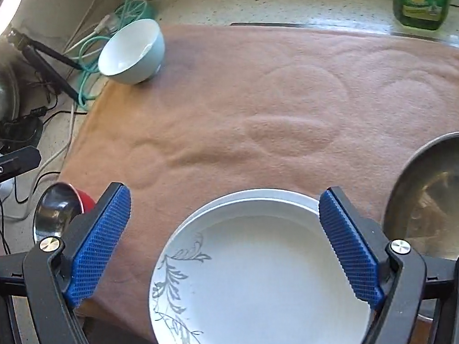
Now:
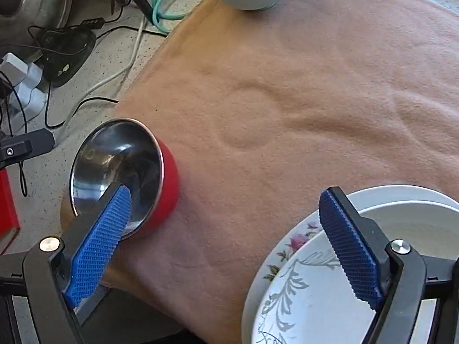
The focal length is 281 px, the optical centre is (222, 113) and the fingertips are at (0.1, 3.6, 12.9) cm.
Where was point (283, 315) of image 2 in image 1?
[174, 300]
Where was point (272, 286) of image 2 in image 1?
[155, 276]
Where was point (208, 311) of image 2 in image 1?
[141, 313]
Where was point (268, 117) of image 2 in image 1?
[155, 162]
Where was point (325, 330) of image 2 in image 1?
[214, 312]
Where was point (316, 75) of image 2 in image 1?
[185, 122]
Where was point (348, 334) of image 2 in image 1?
[236, 315]
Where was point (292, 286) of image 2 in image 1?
[174, 277]
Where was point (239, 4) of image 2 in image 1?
[128, 80]
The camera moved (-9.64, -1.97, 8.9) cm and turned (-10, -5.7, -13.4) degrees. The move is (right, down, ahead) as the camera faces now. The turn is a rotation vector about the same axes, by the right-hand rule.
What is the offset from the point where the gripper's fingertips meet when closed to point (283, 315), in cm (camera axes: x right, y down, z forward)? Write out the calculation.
Same point in image 1: (174, 300)
Lens distortion: too large to triangulate
Depth: about 15.2 cm
Right of the camera: about 4.1 cm
Down from the camera: about 13.8 cm
Offset = (right, down, depth) - fingertips = (4.1, 13.8, 15.2) - (0.1, 3.6, 12.9) = (4.0, 10.2, 2.3) cm
Between the fingers? no
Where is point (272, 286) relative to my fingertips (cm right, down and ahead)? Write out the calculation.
Same point in image 1: (155, 276)
Lens distortion: too large to triangulate
Depth: about 15.0 cm
Right of the camera: about 3.1 cm
Down from the camera: about 10.9 cm
Offset = (right, down, depth) - fingertips = (3.1, 10.9, 15.0) - (0.1, 3.6, 12.9) = (3.0, 7.3, 2.1) cm
Between the fingers? no
